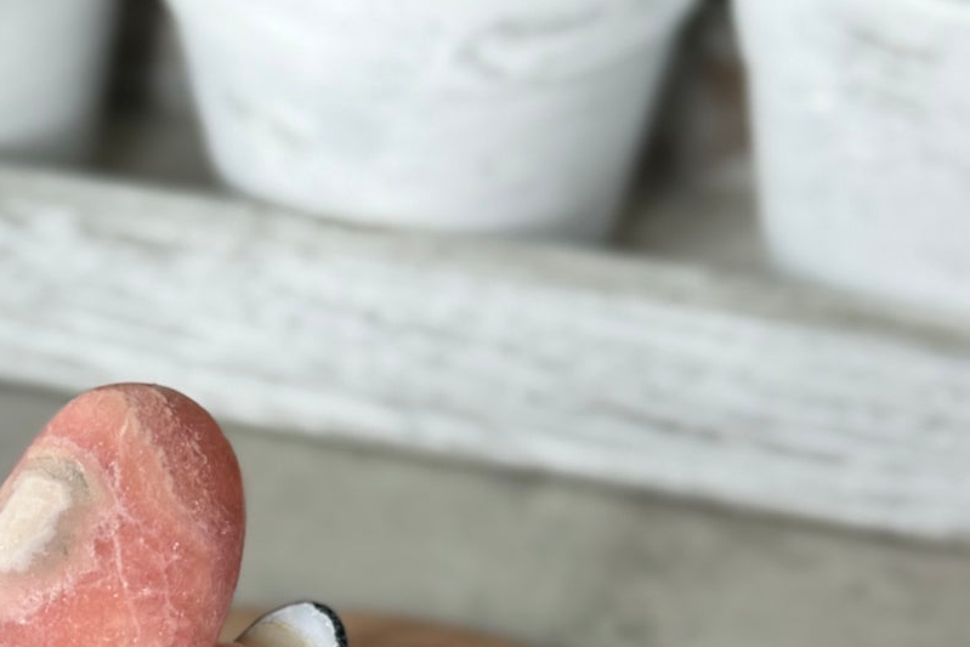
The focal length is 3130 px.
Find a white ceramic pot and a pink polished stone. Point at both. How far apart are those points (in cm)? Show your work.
White ceramic pot: at (440, 46), depth ~ 50.8 cm
Pink polished stone: at (96, 586), depth ~ 32.3 cm
Offset in the image plane ~ 10.0 cm
Depth offset = 50.8 - 32.3 = 18.5 cm
Distance = sqrt(offset in the image plane**2 + depth offset**2) = sqrt(10.0**2 + 18.5**2) = 21.0 cm
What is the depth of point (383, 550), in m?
0.539
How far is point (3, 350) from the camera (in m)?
0.579
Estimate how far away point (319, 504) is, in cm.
55.0
